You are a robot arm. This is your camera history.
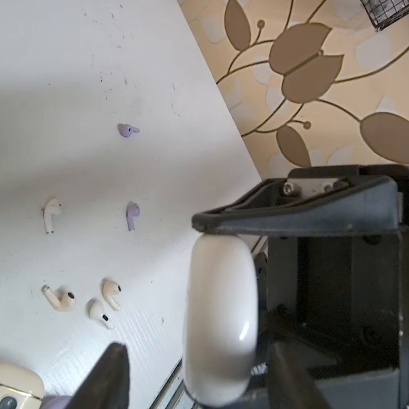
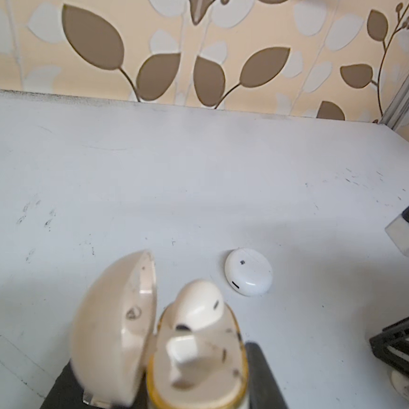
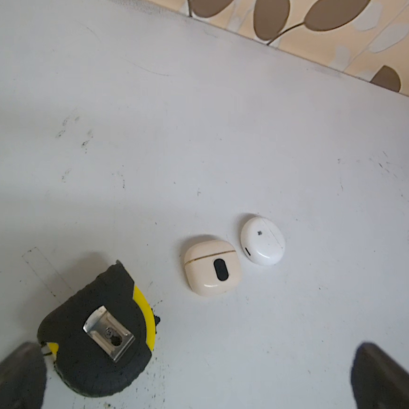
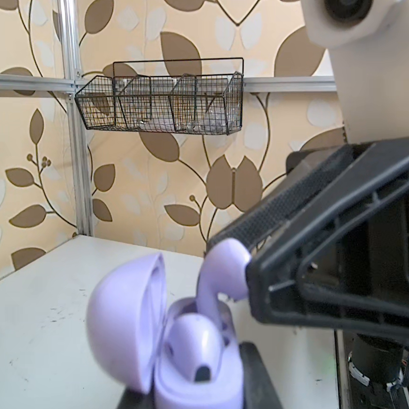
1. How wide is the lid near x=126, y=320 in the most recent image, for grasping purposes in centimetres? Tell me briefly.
Around 2.0 centimeters, I'd say.
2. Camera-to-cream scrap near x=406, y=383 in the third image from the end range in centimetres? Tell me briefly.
I'd say 27.4 centimeters.
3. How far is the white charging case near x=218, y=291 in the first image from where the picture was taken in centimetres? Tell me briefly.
9.5 centimeters or so.
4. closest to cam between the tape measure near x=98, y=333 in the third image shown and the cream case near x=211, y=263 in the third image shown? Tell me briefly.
It looks like the tape measure is nearer.
